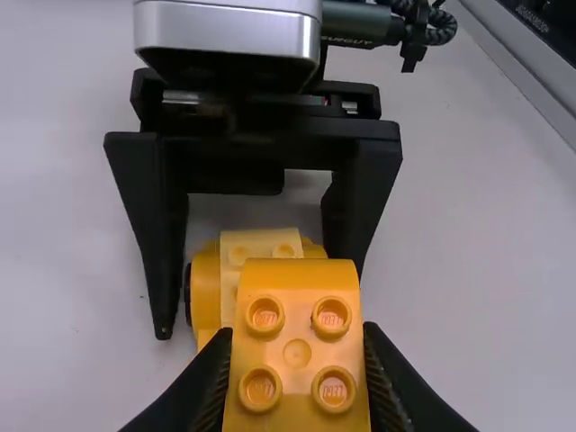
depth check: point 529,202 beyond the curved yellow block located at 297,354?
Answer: Yes
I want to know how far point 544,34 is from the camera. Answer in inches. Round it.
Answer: 12
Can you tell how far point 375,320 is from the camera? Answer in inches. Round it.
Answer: 7
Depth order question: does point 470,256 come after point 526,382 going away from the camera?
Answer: Yes
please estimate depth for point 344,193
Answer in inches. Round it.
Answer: 6
